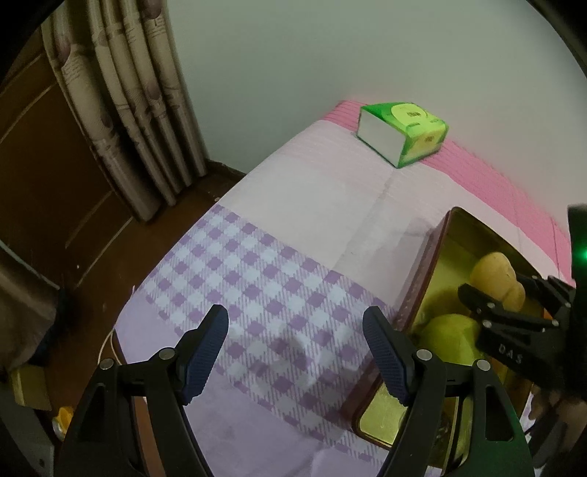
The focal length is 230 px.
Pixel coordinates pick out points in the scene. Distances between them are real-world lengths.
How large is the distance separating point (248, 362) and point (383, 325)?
12.6 cm

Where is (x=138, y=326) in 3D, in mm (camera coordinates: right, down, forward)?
(-157, 80, 178)

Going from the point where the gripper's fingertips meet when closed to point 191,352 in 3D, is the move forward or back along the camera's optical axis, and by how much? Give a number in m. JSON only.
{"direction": "back", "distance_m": 0.058}

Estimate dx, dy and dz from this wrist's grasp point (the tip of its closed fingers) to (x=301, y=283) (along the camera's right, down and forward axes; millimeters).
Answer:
(7, -2, 74)

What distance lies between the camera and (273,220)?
24.2 cm

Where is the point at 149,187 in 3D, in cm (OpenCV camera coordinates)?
(-61.6, -25.4, 79.2)

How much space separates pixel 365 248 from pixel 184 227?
0.865 meters

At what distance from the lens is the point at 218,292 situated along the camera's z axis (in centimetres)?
20.0

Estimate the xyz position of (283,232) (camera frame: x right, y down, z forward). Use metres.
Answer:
(-0.011, -0.015, 0.233)

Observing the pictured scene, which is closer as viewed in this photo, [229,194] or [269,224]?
[269,224]

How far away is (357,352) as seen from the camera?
17.0cm

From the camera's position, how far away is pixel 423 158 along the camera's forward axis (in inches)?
11.96

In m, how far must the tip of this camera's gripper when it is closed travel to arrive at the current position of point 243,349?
0.080

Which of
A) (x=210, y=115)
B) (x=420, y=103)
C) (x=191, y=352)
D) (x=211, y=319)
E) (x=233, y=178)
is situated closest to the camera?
(x=191, y=352)

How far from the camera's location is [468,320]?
0.124 metres

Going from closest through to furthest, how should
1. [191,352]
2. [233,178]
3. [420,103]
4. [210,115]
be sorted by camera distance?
[191,352], [420,103], [210,115], [233,178]

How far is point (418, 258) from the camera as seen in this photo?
21.5cm

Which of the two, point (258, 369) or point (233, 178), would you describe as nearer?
point (258, 369)

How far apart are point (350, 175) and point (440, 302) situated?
18.9cm

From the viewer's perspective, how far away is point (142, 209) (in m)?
0.790

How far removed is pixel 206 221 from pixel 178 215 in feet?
2.641

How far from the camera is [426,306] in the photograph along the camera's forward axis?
7.39 inches

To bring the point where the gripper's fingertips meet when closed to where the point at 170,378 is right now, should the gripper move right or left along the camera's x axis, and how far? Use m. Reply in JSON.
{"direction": "left", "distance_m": 0.042}

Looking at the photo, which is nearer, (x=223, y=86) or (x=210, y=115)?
(x=223, y=86)

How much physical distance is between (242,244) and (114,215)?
1.036 m

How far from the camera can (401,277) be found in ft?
0.669

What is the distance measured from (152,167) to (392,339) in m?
0.939
